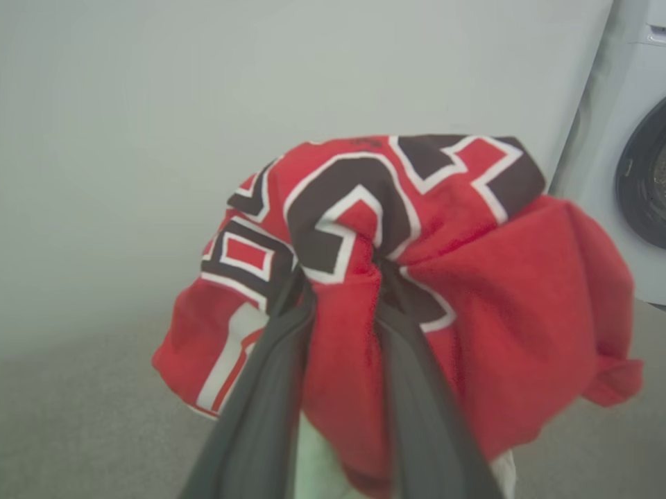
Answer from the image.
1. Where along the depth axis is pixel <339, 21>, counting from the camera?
19.3 in
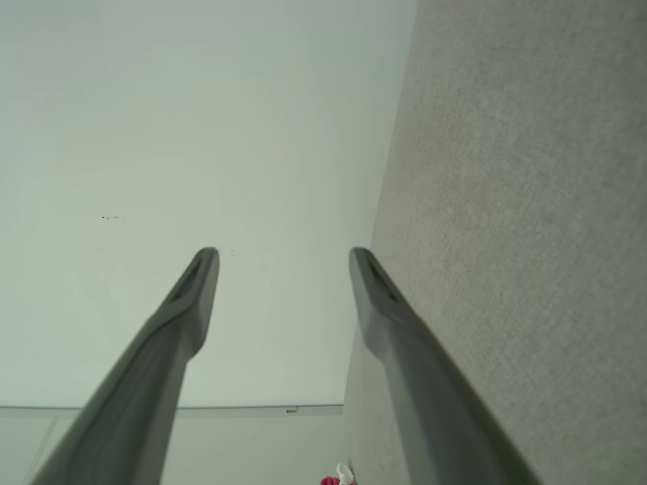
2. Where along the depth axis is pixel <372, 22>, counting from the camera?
19.9 in
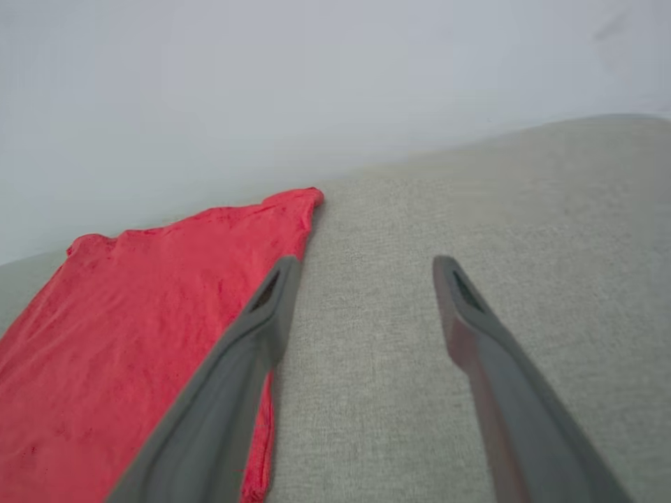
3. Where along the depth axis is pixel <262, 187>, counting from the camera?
23.8 in
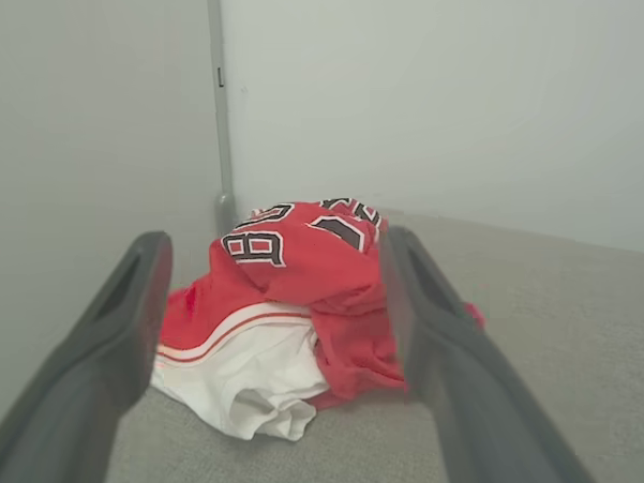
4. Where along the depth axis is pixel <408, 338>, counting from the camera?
3.4 in
